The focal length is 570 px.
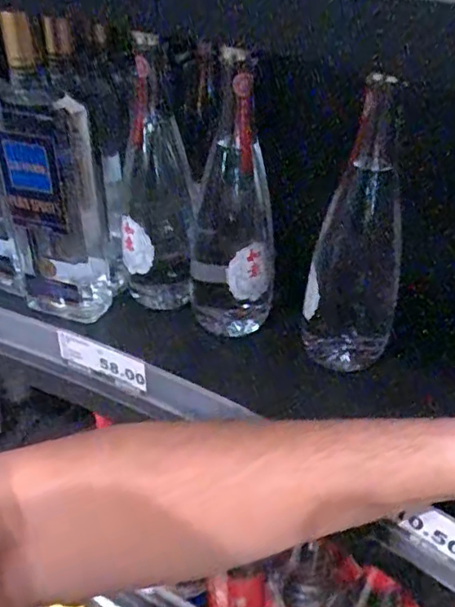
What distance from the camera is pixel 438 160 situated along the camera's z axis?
1.372 ft

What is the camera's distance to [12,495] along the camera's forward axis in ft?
0.95

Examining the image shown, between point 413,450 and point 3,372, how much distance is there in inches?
24.16

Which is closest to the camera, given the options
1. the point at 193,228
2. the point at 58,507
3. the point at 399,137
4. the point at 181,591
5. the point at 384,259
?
the point at 58,507

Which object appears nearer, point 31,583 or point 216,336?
point 31,583

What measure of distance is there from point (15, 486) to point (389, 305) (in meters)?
0.33

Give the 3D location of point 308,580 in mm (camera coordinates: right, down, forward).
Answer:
(75, 255, 533)

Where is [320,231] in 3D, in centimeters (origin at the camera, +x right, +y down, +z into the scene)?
(7.7, -5.9, 46.8)

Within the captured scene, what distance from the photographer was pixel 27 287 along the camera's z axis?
56.7cm

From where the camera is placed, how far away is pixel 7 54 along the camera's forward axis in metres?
0.41

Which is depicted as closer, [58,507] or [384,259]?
[58,507]

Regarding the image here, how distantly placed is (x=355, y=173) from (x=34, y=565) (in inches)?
13.07

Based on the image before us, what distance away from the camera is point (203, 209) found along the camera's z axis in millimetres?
512

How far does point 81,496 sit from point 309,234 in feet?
0.92

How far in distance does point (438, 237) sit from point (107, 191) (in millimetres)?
316

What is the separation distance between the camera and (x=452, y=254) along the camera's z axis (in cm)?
45.7

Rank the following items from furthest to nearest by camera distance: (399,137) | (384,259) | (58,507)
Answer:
1. (384,259)
2. (399,137)
3. (58,507)

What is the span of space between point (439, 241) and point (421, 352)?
0.328 feet

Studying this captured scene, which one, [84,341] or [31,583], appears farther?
[84,341]

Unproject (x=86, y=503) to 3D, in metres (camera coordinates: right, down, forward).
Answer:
(-0.070, 0.099, 0.288)

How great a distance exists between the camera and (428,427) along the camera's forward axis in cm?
30.5

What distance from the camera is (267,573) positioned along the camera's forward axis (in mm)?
551

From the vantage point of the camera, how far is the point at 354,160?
0.42m
